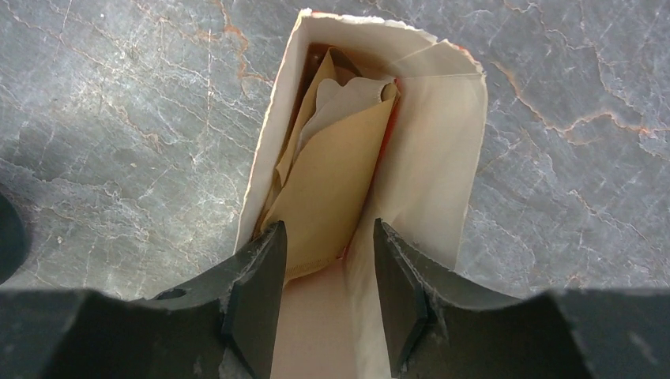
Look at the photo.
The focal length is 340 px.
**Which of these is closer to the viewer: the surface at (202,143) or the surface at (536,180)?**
the surface at (202,143)

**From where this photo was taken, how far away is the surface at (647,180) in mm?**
271 millimeters

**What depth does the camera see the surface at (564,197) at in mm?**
266 millimeters

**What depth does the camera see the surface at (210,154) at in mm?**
222 millimeters

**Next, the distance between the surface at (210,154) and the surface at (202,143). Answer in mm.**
8 millimeters

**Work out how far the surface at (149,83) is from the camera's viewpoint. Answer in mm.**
205 millimeters

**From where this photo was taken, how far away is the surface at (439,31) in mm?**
216 millimeters

